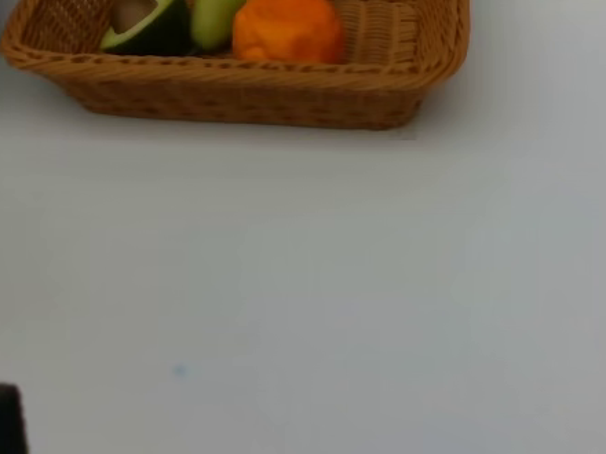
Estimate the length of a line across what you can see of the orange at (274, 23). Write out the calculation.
True span ≈ 7.1 cm
Edges: (234, 22), (342, 26)
Span in the image = √((342 - 234)² + (26 - 22)²) = 108 px
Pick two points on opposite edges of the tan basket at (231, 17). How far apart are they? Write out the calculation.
True span ≈ 29.4 cm
Edges: (13, 13), (469, 23)
Span in the image = √((469 - 13)² + (23 - 13)²) = 456 px
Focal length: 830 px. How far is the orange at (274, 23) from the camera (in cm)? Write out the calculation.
Distance = focal length × true span / span in the image = 830 × 7.1 / 108 = 54.6 cm
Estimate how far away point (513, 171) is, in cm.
53.2
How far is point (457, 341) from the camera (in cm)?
44.3
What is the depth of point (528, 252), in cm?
48.6
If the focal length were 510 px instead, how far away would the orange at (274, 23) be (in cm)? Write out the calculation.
Distance = focal length × true span / span in the image = 510 × 7.1 / 108 = 33.5 cm
